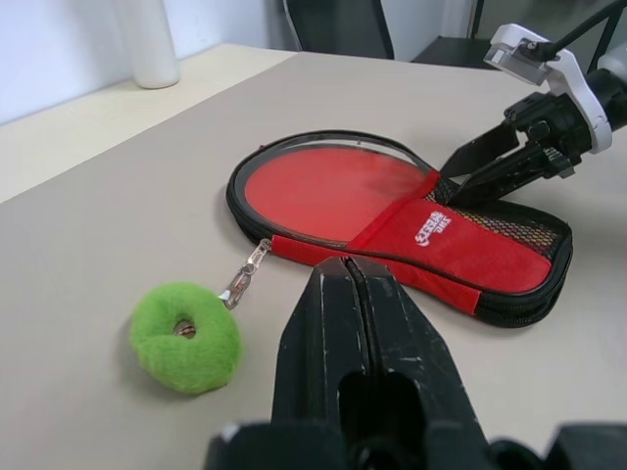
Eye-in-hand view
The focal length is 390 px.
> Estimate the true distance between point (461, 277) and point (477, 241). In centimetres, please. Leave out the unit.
3.6
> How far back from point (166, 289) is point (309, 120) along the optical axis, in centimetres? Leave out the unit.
22.9
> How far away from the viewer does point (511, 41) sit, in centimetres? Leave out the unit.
25.5
